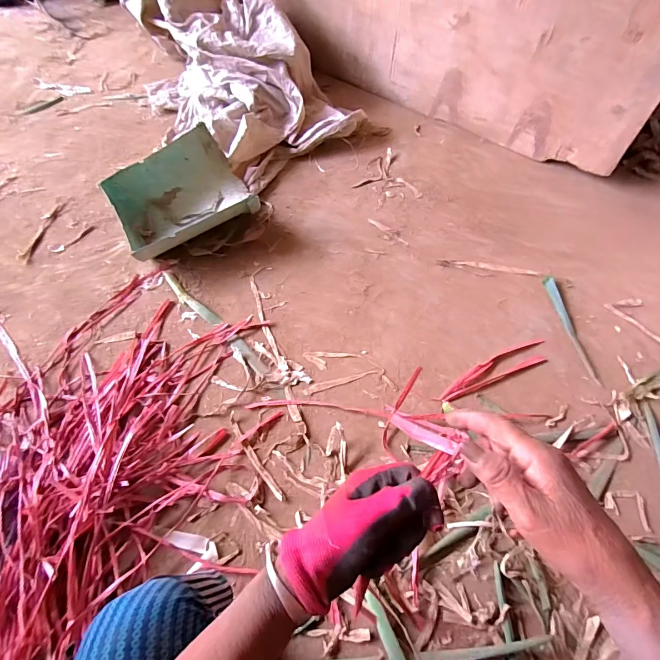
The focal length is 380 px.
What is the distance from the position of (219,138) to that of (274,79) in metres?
0.25

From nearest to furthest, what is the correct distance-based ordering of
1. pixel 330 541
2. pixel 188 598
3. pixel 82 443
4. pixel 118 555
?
1. pixel 330 541
2. pixel 188 598
3. pixel 118 555
4. pixel 82 443

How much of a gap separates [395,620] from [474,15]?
4.702ft

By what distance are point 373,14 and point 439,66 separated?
30.1 centimetres

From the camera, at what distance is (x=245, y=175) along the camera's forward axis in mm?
1166

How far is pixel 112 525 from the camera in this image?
2.382ft

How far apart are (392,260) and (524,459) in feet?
2.57

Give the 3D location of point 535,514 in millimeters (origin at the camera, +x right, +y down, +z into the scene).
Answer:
(133, 120, 247)

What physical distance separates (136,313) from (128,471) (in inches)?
16.17

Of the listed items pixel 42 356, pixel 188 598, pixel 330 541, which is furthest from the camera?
pixel 42 356

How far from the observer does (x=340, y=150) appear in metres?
1.24

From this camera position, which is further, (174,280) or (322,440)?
(174,280)

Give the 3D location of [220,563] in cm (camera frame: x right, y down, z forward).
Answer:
(-19.6, 42.0, 68.7)

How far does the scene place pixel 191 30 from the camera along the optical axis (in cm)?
122.2

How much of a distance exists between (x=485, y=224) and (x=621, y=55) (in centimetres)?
46.5

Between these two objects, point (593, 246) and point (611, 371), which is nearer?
point (611, 371)

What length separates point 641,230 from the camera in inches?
38.74

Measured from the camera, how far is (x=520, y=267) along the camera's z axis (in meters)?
0.96

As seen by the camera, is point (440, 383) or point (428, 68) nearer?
point (440, 383)

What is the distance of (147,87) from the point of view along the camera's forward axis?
145.5cm

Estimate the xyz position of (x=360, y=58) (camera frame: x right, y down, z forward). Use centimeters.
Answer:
(10.8, -97.1, 136.6)

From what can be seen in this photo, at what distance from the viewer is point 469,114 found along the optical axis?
47.50 inches

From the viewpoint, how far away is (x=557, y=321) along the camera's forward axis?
0.88m
